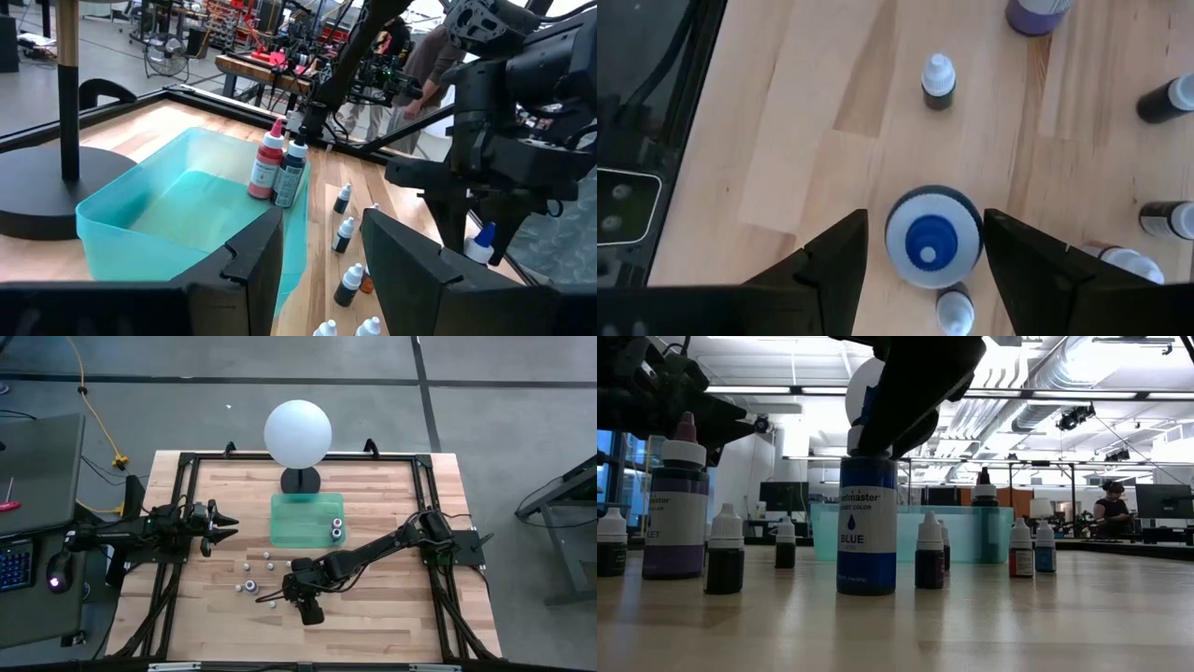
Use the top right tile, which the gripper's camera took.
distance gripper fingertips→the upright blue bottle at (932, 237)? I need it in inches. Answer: 0.8 inches
